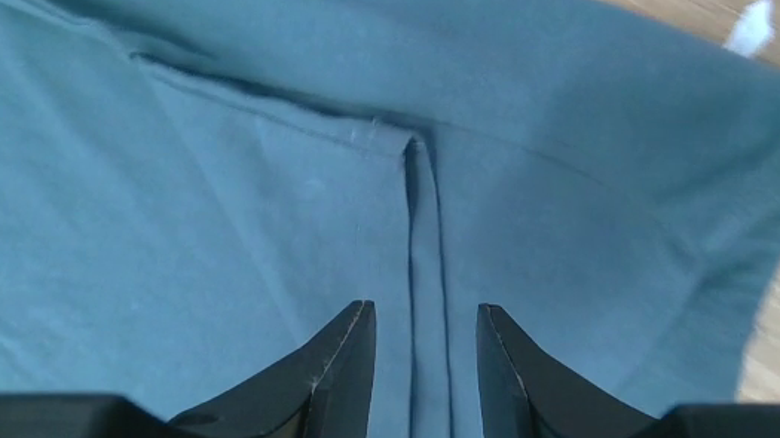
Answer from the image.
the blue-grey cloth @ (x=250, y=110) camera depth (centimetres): 22.9
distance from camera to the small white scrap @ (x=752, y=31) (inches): 7.1
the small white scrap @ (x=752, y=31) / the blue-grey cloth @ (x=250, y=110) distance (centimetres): 17.9
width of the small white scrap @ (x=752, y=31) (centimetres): 1.2
